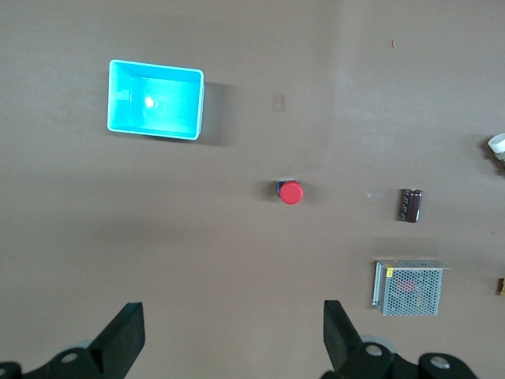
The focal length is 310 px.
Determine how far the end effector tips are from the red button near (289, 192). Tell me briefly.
roughly 14.2 inches
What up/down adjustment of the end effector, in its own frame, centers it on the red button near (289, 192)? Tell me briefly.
Go 1.3 inches up.
